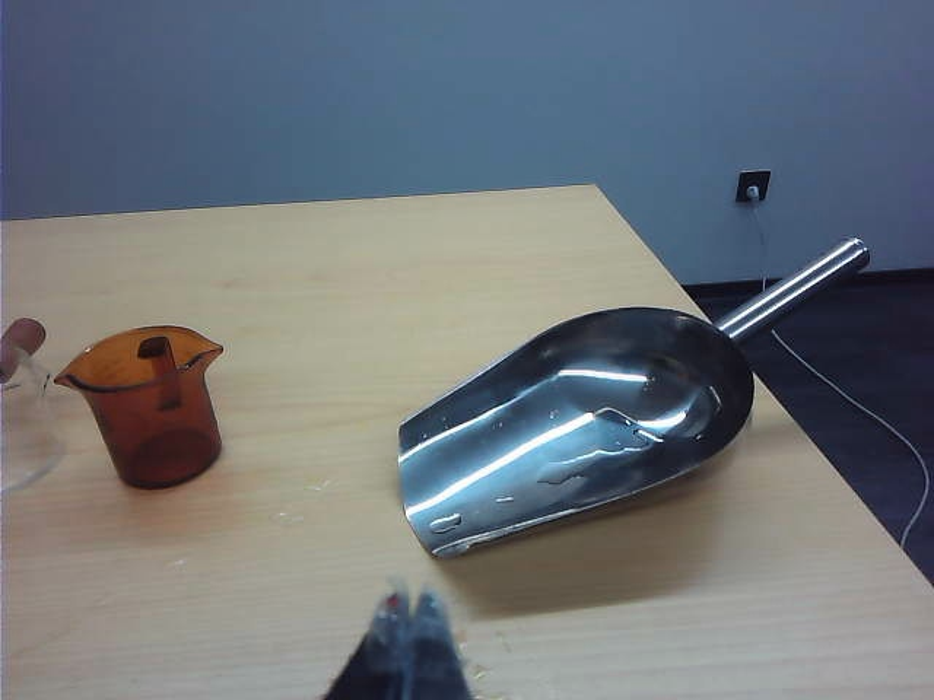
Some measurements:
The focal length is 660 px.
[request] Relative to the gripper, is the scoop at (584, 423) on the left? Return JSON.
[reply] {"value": false}
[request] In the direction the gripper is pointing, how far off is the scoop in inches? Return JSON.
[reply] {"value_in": 7.7}
